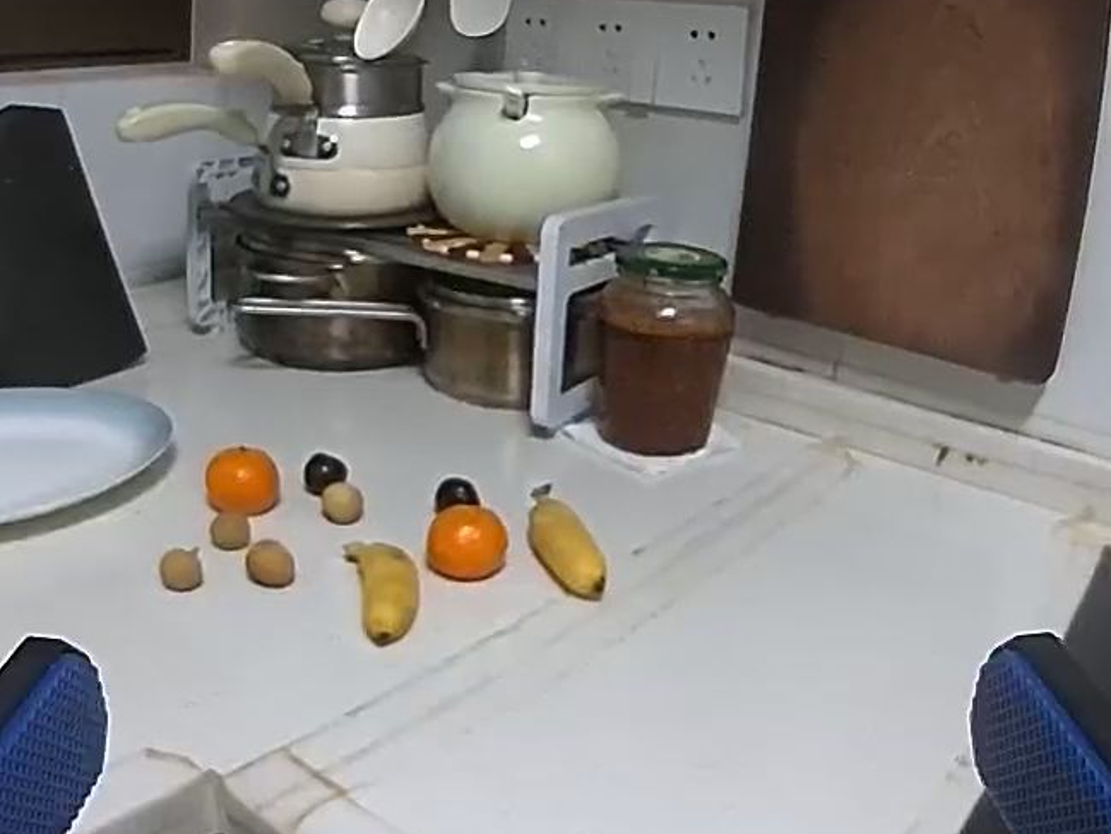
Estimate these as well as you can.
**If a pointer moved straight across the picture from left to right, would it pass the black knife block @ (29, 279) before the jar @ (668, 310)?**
yes

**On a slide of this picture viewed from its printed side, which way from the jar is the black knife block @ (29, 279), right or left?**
left

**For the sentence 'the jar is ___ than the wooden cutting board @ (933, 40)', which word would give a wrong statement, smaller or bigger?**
bigger

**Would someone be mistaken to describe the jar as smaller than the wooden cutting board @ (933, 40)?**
no

